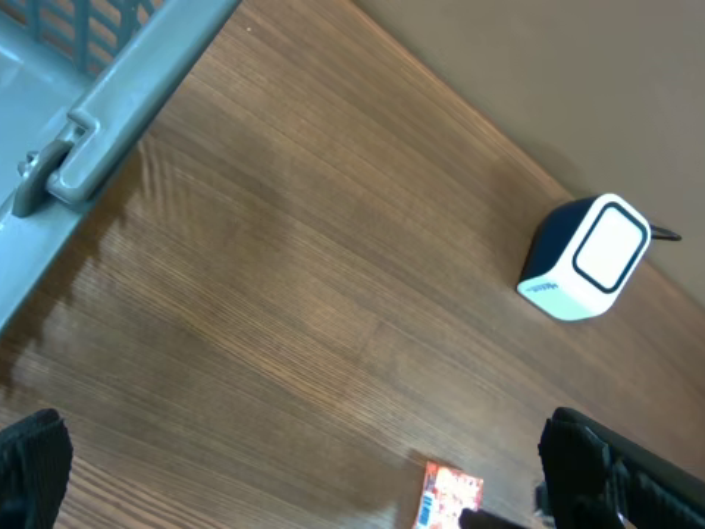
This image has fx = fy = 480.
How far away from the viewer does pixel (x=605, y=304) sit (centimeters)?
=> 52.8 cm
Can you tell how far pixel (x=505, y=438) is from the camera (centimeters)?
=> 52.0 cm
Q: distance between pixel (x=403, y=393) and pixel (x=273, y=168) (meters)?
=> 0.249 m
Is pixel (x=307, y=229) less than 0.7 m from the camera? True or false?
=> true
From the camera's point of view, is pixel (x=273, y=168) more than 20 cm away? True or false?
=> true
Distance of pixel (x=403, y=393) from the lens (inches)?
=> 18.5 in
